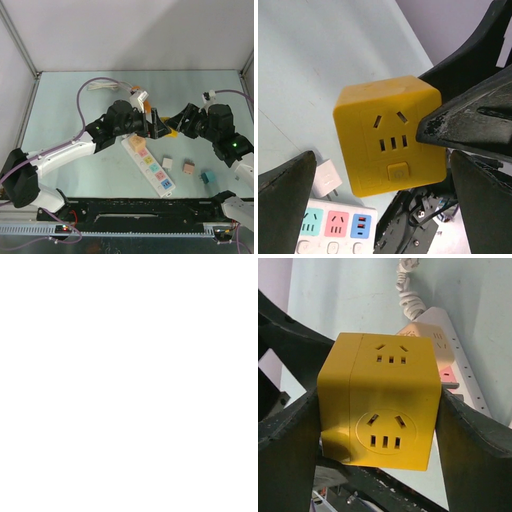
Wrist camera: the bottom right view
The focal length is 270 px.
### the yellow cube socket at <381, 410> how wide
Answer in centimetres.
5.7 cm

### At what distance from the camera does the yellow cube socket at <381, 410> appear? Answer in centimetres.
13.0 cm

